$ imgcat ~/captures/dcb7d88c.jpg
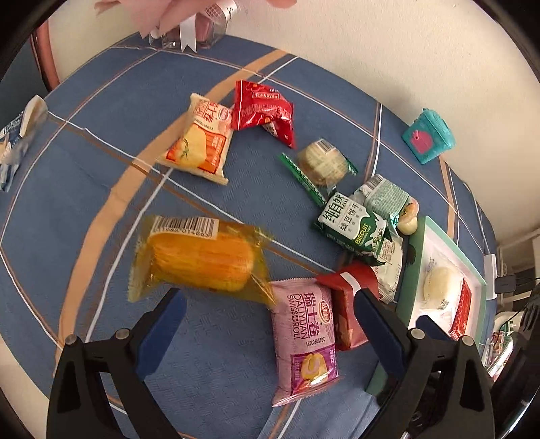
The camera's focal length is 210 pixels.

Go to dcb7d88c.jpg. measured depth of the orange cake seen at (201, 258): 12.2 centimetres.
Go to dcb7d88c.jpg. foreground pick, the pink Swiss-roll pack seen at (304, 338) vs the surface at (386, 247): The pink Swiss-roll pack seen at (304, 338).
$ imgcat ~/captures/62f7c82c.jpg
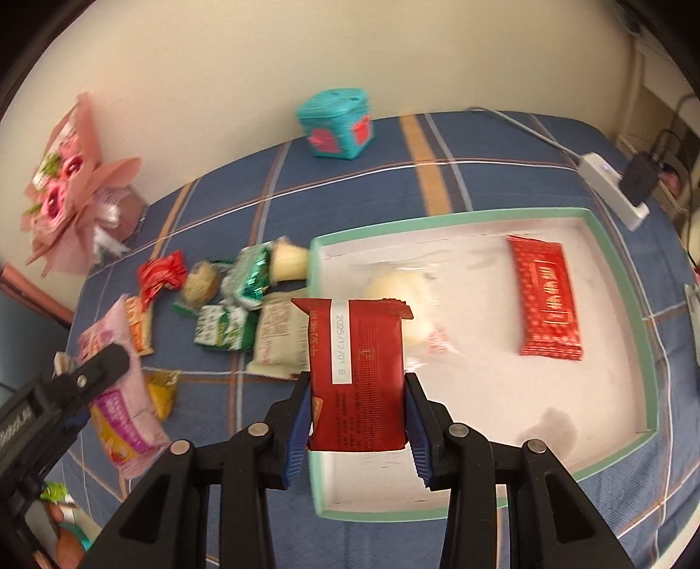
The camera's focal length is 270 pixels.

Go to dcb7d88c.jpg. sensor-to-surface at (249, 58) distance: 27.1 centimetres.
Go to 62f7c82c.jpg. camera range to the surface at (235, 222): 32.2 centimetres.
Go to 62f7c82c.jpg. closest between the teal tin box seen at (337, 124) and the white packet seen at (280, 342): The white packet.
